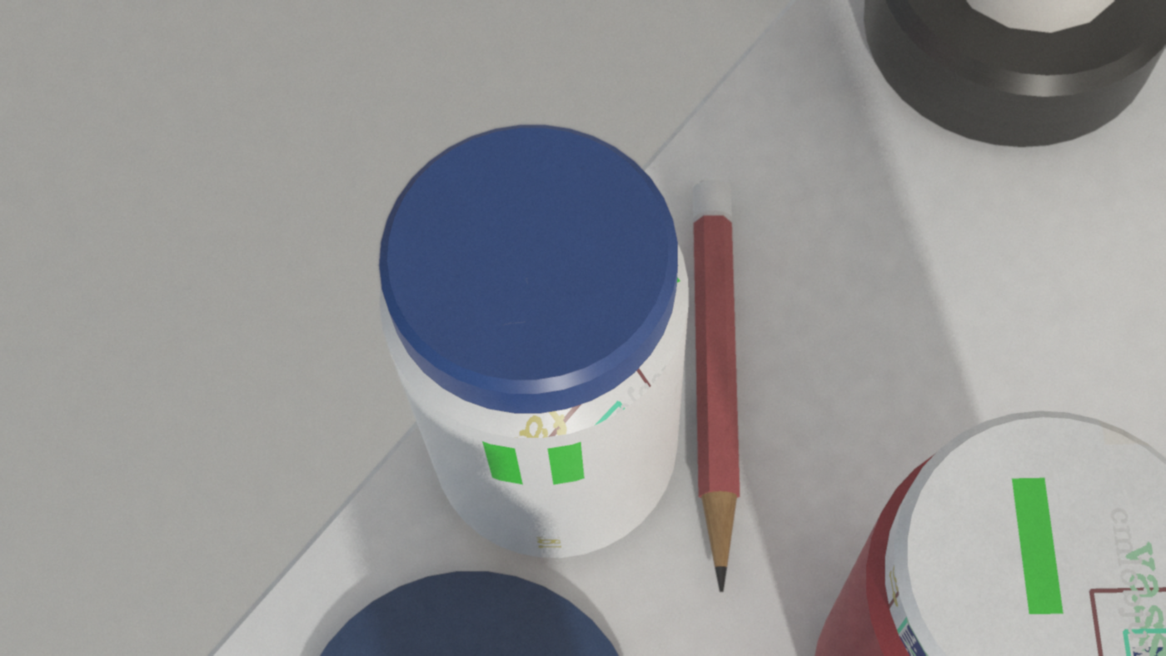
1. Depth estimate for the jar located at (539,334), please. [inches] Roughly is fine.
12 in.
2. Depth reading at the pencil located at (715,366)? [inches] Roughly is fine.
16 in.
3. What's the range from the camera to the spot at pixel (136,437)? [inches] Roughly is fine.
53 in.
4. how far is the pencil located at (715,366) from the jar located at (539,334) in real life
[inches] Roughly is fine.
5 in.
5. The spot at pixel (858,571): more than 7 in from the lens or not? True or false?
True.
6. I'd like to know the distance between the spot at pixel (858,571) and the spot at pixel (721,360). [inches] Roughly is fine.
4 in.
